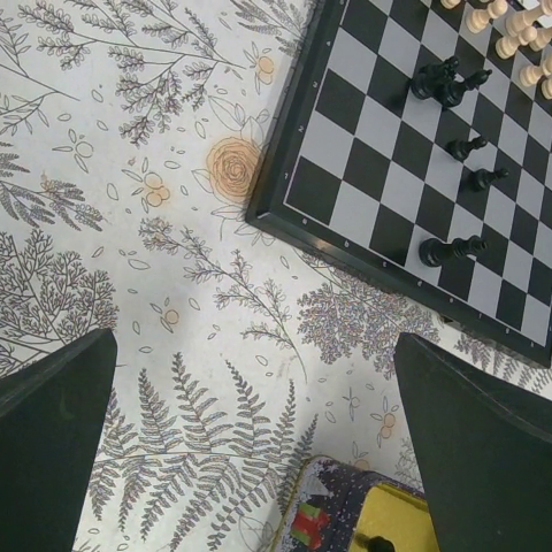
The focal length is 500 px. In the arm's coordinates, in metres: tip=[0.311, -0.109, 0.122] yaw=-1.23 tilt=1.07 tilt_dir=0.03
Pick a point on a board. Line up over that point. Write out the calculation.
Board: at (361, 192)
Where the gripper would land: (146, 342)
Gap right in the image: about 0.127 m
Gap up in the image: about 0.092 m
Image right, in the arm's axes = (cos(yaw), sin(yaw)) = (cos(-1.23), sin(-1.23)) = (0.334, -0.942)
Image up, in the arm's axes = (-sin(yaw), cos(yaw)) = (0.942, 0.334)
Move = gap right * image right + gap up * image up = 0.127 * (0.334, -0.942) + 0.092 * (0.942, 0.334) = (0.129, -0.089) m
Target = tip + move = (0.311, -0.109) + (0.129, -0.089) = (0.440, -0.198) m
Distance to move = sqrt(0.129^2 + (-0.089)^2) = 0.157 m
Already lined up (within 0.02 m)? 0.157 >= 0.02, so no
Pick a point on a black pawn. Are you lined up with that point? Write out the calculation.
Black pawn: at (460, 148)
Where the gripper would land: (146, 342)
Gap right in the image: about 0.214 m
Gap up in the image: about 0.135 m
Image right, in the arm's axes = (cos(yaw), sin(yaw)) = (cos(-1.23), sin(-1.23)) = (0.334, -0.942)
Image up, in the arm's axes = (-sin(yaw), cos(yaw)) = (0.942, 0.334)
Move = gap right * image right + gap up * image up = 0.214 * (0.334, -0.942) + 0.135 * (0.942, 0.334) = (0.199, -0.156) m
Target = tip + move = (0.311, -0.109) + (0.199, -0.156) = (0.510, -0.265) m
Distance to move = sqrt(0.199^2 + (-0.156)^2) = 0.253 m
Lined up (within 0.02 m)? 0.253 >= 0.02, so no
